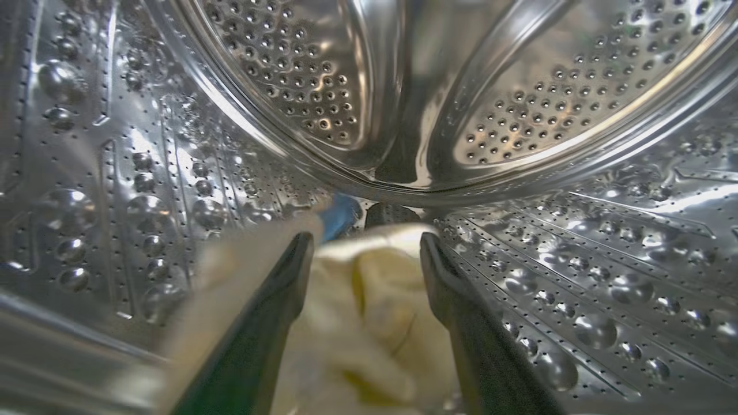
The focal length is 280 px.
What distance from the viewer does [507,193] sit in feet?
0.890

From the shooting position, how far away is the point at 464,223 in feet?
0.906

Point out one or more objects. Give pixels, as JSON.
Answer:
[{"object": "washing machine drum", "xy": [576, 260]}]

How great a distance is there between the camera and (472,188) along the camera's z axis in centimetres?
28.6
